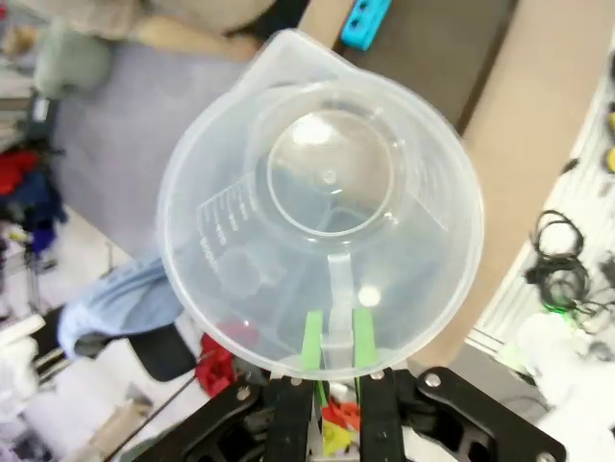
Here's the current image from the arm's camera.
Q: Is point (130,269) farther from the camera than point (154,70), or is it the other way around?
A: point (154,70)
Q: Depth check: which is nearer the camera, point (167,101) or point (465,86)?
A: point (465,86)
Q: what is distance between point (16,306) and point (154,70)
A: 3.10 m
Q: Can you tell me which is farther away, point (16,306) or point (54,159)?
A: point (16,306)
